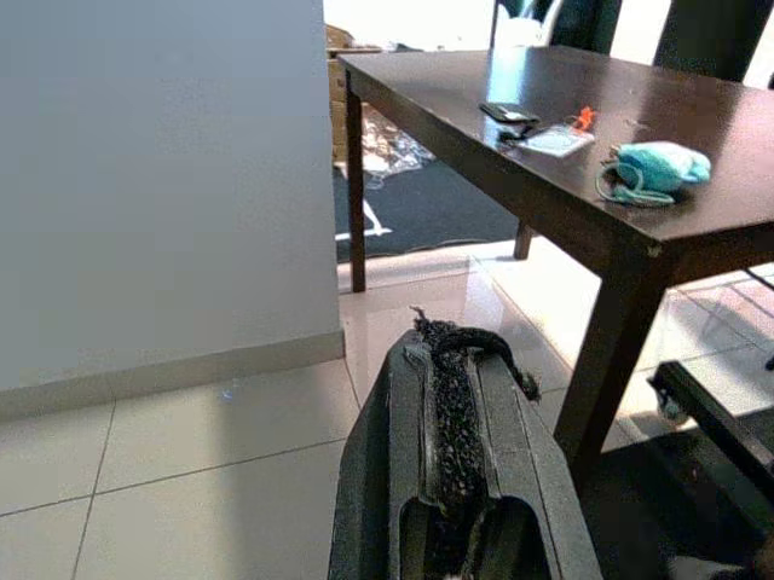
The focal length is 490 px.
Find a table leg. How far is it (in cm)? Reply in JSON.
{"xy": [633, 289], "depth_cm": 43.0}
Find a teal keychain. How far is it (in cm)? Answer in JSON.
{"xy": [654, 169], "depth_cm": 46.8}
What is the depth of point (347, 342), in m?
1.212
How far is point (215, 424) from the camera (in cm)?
103.7
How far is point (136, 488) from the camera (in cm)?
92.1
